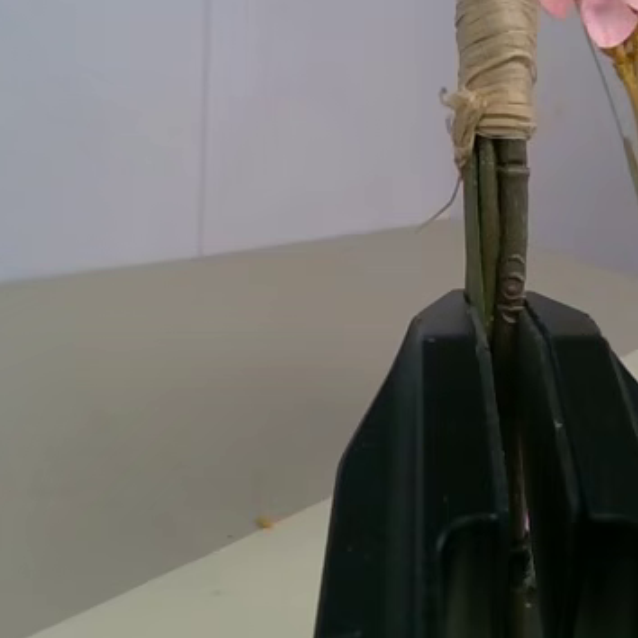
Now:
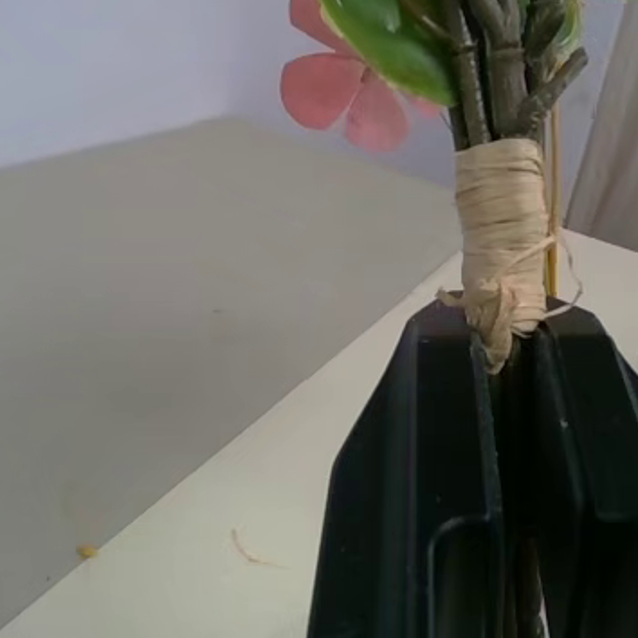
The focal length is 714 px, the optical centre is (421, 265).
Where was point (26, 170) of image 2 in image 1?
[275, 253]
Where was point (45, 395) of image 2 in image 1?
[257, 407]
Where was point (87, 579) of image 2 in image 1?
[261, 544]
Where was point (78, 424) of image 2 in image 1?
[278, 431]
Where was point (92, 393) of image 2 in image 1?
[295, 411]
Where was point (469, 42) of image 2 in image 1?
moved
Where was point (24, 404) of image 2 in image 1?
[238, 411]
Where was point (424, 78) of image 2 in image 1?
moved
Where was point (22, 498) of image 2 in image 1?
[222, 475]
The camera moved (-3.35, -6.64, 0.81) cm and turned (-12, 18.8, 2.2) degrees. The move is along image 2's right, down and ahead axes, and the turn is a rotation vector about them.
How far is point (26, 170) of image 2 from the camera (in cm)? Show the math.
Match in image 1: (275, 253)
Lens distortion: small
With the camera's turn undone = (275, 253) rotated by (12, -18.8, -2.2) degrees = (-10, 99)
Shift in y = 99 - 170 = -71 px
Pixels from centre = 99 - 265 = -166 px
Depth = (focal length · move down - pixels from centre · move ahead) / shift = (714 · (-6.64) - (-166) · 0.81) / (-71) = (-4740.96 - (-134.46)) / (-71) = -4606.5 / (-71) = 64.9 cm
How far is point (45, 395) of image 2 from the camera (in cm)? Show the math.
Match in image 1: (257, 407)
Lens distortion: small
With the camera's turn undone = (257, 407) rotated by (12, -18.8, -2.2) degrees = (-10, 275)
Shift in y = 275 - 395 = -120 px
Pixels from centre = 275 - 265 = 10 px
Depth = (focal length · move down - pixels from centre · move ahead) / shift = (714 · (-6.64) - 10 · 0.81) / (-120) = (-4740.96 - 8.1) / (-120) = -4749.06 / (-120) = 39.6 cm
